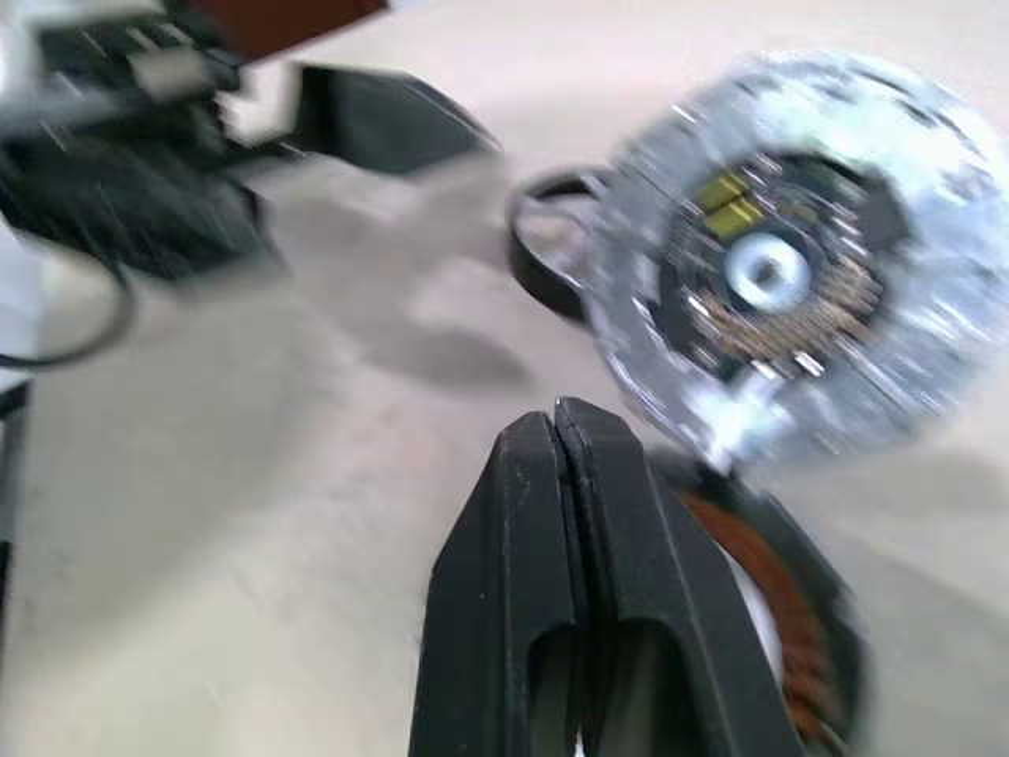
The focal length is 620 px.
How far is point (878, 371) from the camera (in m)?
0.119
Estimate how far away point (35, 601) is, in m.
0.217
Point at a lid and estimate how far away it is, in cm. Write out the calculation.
Pixel: (790, 268)
Opposite edges: (793, 55), (793, 462)
Size in the image = 462 − 55 = 407 px
Real size ≈ 8.3 cm
Depth = focal length × real size / size in the image = 620 × 8.3 / 407 = 12.6 cm
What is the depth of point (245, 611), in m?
0.192
